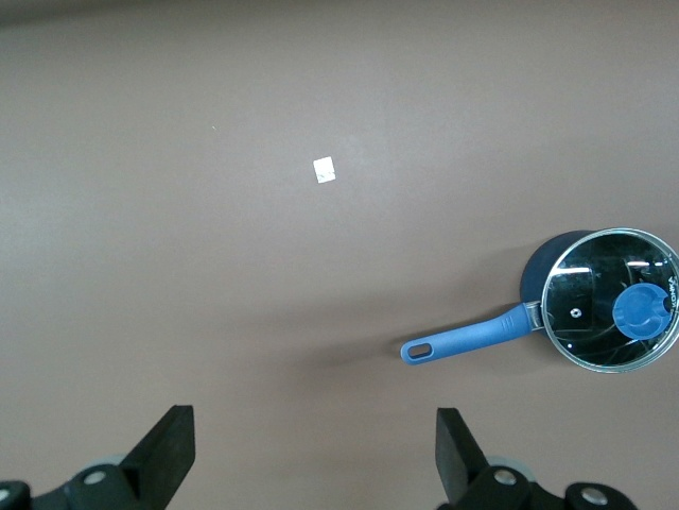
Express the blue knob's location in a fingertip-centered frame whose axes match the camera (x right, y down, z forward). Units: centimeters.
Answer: (32.9, 0.0, 26.9)
